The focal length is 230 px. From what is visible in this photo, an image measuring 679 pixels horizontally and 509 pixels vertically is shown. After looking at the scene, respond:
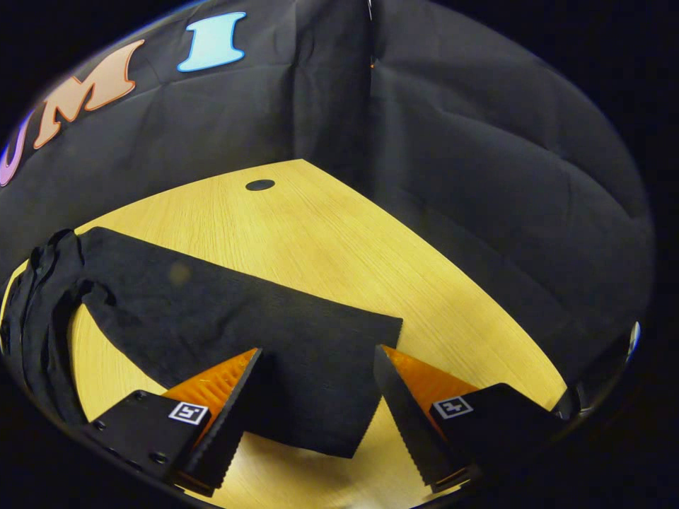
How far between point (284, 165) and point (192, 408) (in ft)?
1.90

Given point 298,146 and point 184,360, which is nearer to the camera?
point 184,360

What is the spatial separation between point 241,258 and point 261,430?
0.621 ft

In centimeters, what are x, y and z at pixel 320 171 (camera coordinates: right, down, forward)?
(-3.7, -20.7, 48.1)

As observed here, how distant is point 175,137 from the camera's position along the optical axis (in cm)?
39.5

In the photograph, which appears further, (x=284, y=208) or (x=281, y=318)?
(x=284, y=208)

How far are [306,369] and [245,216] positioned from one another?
0.830 feet

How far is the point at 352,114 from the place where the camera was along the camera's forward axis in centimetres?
62.6

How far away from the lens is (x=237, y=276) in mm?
206

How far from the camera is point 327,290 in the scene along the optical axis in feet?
0.67

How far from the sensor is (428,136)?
583 millimetres

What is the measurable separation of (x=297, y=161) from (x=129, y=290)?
0.52 m

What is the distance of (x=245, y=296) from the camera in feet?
0.61

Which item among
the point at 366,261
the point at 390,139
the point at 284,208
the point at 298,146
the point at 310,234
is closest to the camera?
the point at 366,261

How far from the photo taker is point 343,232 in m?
0.28

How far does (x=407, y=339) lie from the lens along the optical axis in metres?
0.16

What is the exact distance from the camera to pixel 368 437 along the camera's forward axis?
0.10m

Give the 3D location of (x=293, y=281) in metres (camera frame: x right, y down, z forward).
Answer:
(-0.042, 0.027, 0.210)

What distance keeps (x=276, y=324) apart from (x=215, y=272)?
0.10m

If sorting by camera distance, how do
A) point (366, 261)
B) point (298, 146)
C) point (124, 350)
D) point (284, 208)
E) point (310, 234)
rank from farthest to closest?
point (298, 146) → point (284, 208) → point (310, 234) → point (366, 261) → point (124, 350)

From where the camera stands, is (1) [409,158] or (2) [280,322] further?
(1) [409,158]

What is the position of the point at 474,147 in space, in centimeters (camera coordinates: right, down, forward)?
(37.2, -33.4, 49.0)

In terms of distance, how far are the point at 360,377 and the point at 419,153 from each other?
0.71 meters
